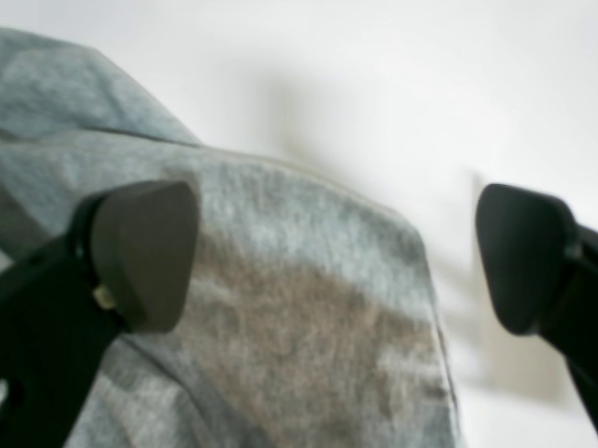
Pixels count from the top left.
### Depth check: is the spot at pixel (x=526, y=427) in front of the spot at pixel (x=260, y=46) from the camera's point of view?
Yep.

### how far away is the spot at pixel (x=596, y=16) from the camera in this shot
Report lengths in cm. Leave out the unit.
10.9

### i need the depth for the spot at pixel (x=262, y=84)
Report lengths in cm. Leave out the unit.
15.6

